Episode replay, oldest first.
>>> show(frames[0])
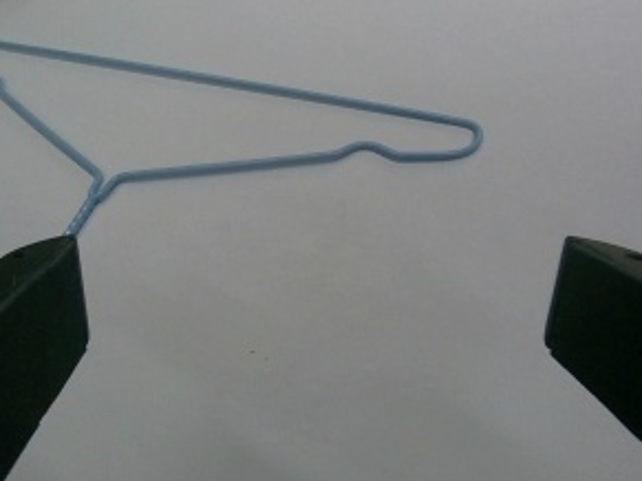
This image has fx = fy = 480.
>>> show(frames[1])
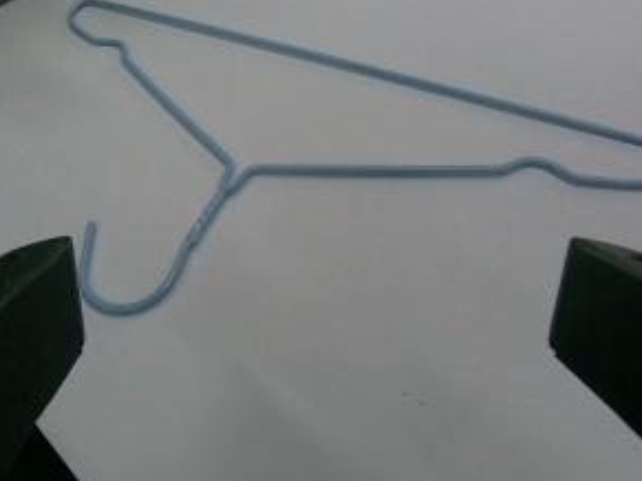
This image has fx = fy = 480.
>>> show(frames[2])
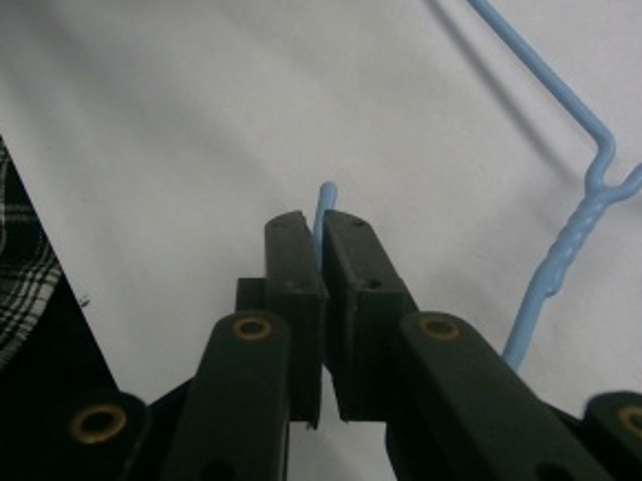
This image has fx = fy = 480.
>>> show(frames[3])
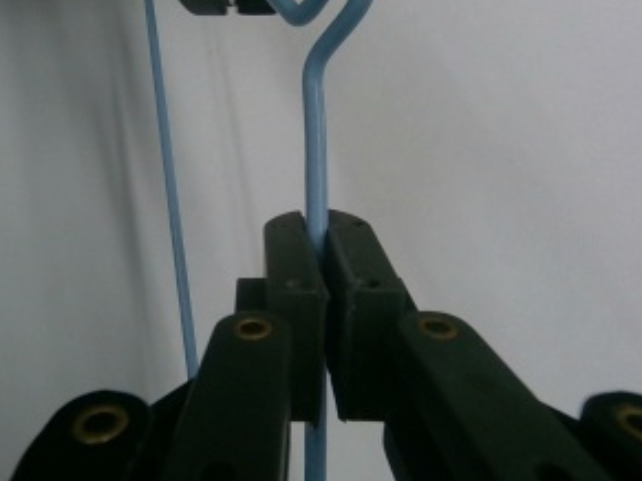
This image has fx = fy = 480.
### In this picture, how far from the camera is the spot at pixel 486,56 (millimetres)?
Roughly 335 millimeters from the viewpoint.

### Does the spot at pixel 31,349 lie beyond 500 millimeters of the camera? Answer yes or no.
no

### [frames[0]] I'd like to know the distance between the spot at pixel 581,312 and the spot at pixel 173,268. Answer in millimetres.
Somewhere around 188 millimeters.

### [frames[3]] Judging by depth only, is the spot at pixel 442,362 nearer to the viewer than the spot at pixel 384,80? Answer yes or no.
yes

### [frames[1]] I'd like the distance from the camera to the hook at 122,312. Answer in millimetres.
210 millimeters.

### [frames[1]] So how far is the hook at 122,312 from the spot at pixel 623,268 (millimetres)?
That's roughly 190 millimeters.

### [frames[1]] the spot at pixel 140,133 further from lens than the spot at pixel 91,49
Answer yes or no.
no

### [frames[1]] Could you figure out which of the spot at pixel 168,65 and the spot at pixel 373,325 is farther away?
The spot at pixel 168,65, by depth.

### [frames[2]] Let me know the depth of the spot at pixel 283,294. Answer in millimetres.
About 77 millimeters from the camera.

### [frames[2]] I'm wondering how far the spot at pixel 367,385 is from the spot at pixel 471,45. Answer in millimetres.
Roughly 140 millimeters in a straight line.

